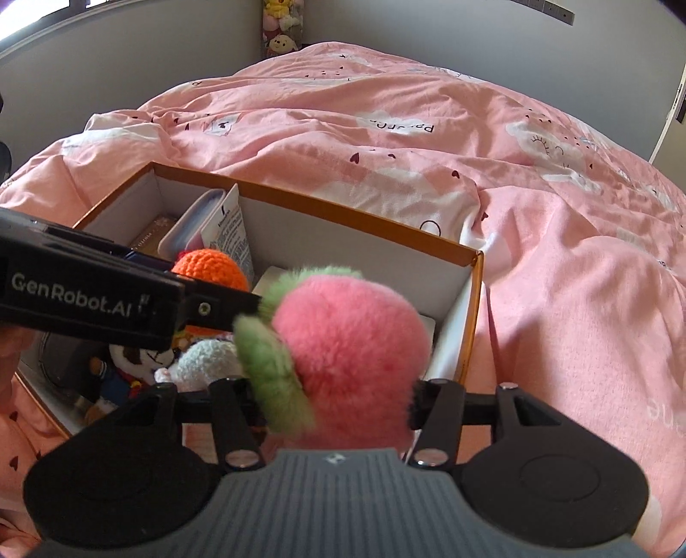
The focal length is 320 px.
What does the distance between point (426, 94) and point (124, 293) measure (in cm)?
67.1

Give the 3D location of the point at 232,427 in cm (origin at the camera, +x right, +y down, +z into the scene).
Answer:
(-2.4, 3.2, 6.6)

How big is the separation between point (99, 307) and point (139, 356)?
164mm

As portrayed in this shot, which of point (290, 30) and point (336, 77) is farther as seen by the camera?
point (290, 30)

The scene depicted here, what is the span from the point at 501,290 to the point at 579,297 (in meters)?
0.089

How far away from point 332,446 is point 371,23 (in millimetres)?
2182

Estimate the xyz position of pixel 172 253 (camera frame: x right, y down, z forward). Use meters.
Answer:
(-0.117, -0.025, 0.207)

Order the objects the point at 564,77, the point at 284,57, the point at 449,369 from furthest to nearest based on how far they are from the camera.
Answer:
the point at 564,77, the point at 284,57, the point at 449,369

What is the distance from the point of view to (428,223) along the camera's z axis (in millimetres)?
321

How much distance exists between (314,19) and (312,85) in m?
1.657

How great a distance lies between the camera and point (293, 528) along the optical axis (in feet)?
0.129

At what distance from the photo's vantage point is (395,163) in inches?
12.93

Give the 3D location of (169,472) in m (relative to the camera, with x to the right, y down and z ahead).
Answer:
(-0.033, 0.036, 0.049)

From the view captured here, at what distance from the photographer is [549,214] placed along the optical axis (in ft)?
0.910

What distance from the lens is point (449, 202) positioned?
0.319 metres

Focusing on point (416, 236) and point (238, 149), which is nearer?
point (416, 236)

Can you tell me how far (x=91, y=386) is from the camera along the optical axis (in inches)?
6.96

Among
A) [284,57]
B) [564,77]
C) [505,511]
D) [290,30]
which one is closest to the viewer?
[505,511]

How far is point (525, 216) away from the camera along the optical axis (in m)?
0.294

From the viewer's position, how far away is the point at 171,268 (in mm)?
156

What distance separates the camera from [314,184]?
34.0 centimetres

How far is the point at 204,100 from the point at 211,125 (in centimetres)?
15.5

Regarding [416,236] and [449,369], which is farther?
[416,236]
